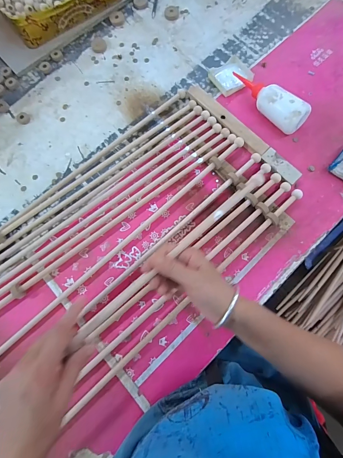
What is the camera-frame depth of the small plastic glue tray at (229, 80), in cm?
55.3
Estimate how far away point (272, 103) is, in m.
0.483
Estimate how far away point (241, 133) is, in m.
0.502
